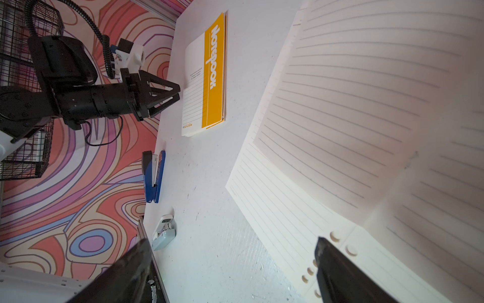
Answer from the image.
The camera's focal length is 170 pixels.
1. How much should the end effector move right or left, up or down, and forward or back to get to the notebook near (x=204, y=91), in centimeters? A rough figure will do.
7 to the left, 4 up and 30 forward
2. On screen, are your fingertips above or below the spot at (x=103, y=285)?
above
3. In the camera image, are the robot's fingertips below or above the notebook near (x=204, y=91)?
below
